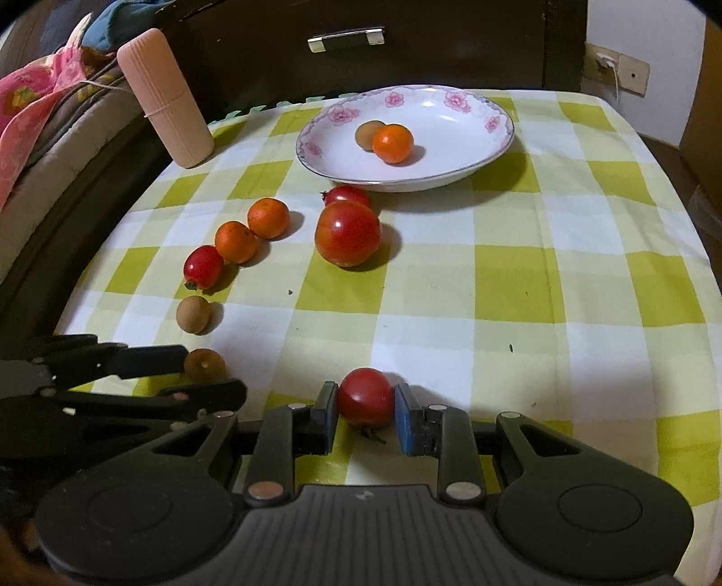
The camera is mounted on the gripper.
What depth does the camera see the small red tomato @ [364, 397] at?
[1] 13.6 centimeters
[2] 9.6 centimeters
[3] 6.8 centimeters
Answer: 1
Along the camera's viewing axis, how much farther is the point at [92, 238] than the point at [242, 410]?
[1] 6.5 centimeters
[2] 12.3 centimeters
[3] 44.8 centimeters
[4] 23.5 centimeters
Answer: 2
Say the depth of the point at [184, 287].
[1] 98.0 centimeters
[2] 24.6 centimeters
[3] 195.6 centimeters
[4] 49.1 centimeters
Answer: 2
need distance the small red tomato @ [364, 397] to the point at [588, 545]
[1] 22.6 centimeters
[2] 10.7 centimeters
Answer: 2
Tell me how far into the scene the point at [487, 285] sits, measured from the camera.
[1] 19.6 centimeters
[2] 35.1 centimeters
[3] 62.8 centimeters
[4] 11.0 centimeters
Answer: 1
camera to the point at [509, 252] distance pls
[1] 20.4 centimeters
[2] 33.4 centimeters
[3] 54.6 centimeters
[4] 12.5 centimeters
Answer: 1
